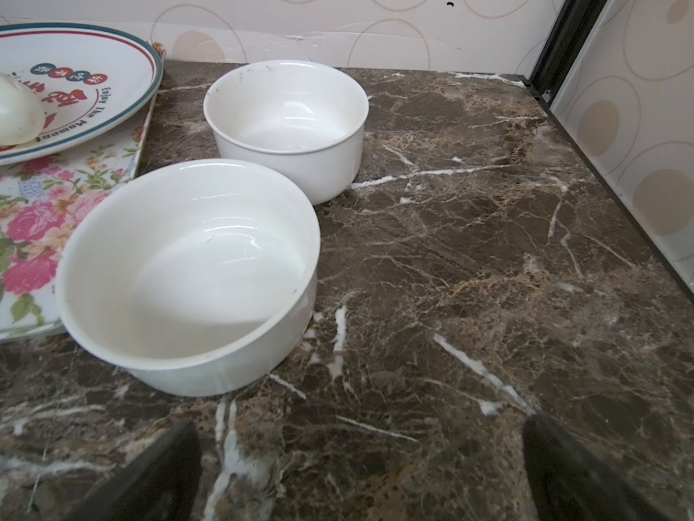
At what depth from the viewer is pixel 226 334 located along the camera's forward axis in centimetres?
17.3

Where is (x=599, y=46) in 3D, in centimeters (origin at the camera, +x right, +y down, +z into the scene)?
(28.5, -22.5, 35.1)

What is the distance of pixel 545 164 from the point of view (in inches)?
11.34

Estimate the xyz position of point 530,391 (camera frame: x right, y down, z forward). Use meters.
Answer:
(0.098, 0.064, 0.174)

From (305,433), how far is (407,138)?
0.773ft

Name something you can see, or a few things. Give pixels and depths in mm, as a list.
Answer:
- plate (120, 59): 299 mm

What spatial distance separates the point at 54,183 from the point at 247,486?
22.1cm

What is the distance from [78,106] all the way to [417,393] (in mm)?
323

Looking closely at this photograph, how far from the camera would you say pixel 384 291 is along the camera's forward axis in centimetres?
20.3

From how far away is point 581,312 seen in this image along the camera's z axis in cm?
20.2

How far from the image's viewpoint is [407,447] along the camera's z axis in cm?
15.7

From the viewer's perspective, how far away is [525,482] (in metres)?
0.150

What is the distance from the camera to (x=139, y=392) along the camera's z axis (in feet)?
0.539

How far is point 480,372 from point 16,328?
0.783ft

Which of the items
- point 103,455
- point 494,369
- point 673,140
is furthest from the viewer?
point 673,140

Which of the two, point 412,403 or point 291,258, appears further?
point 291,258

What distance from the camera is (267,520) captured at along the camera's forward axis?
0.140 metres
